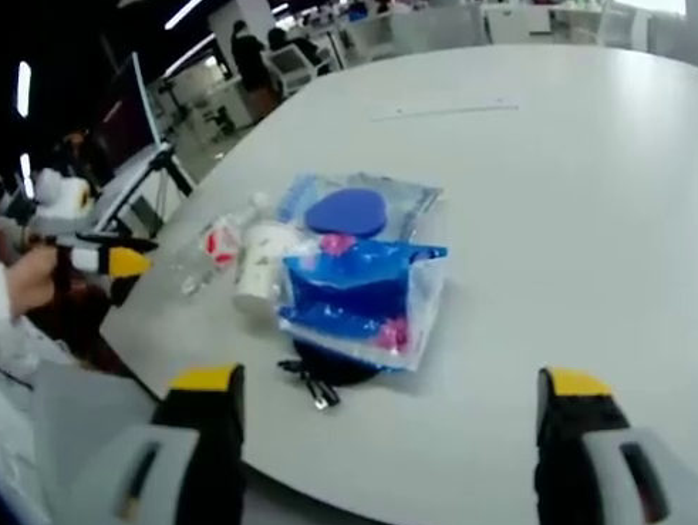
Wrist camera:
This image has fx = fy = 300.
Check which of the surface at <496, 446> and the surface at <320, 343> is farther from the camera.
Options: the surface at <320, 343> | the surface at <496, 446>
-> the surface at <320, 343>
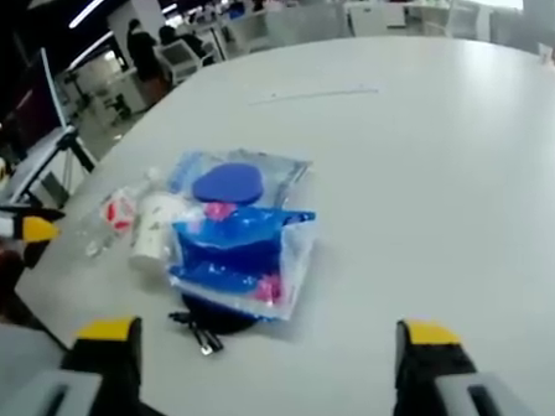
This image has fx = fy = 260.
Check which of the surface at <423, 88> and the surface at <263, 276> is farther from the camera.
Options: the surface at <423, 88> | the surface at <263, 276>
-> the surface at <423, 88>
